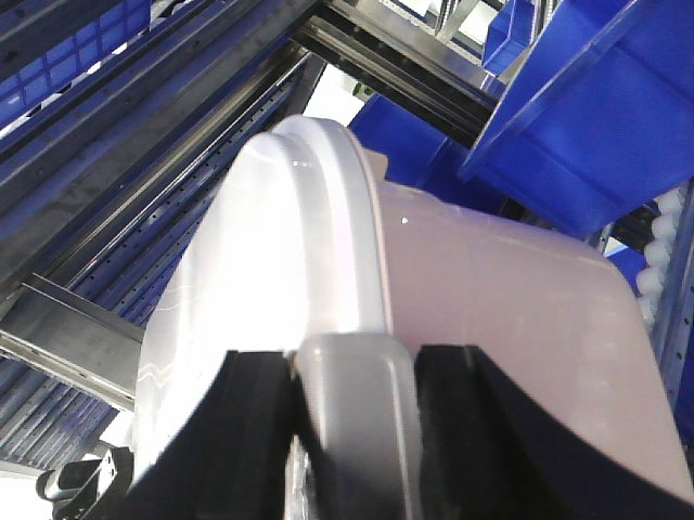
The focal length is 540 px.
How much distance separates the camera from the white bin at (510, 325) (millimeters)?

Its depth is about 153 millimeters.

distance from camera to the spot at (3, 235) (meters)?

0.437 meters, roughly.

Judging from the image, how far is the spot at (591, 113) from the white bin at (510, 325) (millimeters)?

Best guess: 395 millimeters.

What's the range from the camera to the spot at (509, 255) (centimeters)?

Depth: 16.4 centimeters.

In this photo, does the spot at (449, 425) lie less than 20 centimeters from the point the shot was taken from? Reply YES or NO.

YES

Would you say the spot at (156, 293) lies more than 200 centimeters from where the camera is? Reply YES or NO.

NO

